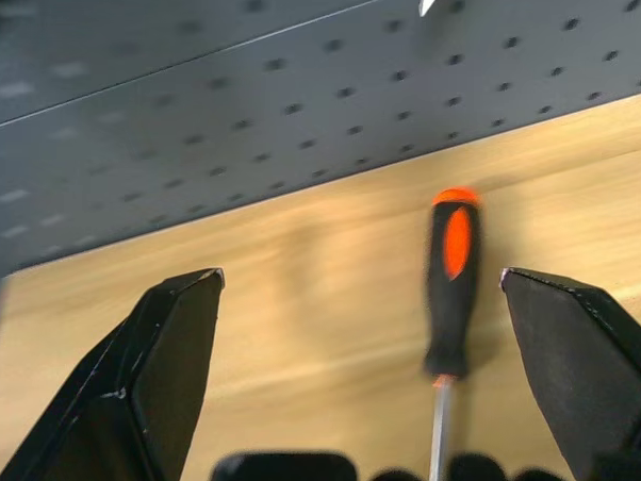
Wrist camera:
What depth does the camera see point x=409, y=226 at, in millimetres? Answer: 216 mm
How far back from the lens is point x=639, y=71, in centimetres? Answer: 19.8 cm
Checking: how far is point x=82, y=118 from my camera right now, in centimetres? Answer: 18.1 cm
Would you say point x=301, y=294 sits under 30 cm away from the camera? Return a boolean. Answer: True
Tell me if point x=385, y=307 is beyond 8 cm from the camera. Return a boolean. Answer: True
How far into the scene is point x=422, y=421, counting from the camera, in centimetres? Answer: 17.3 cm
